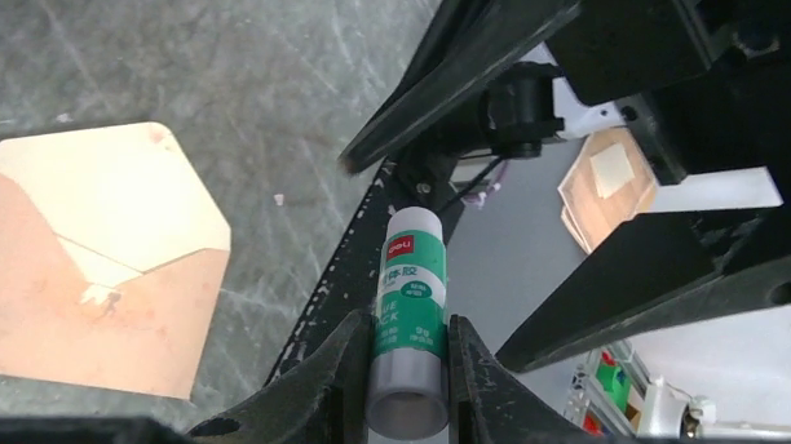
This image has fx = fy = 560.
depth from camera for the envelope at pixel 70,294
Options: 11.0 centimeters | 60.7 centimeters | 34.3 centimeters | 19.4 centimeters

34.3 centimeters

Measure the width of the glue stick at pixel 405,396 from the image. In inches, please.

0.6 inches

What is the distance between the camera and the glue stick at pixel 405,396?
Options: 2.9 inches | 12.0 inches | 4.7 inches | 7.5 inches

4.7 inches

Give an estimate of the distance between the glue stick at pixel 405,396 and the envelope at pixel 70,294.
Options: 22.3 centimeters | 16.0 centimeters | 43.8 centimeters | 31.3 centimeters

31.3 centimeters

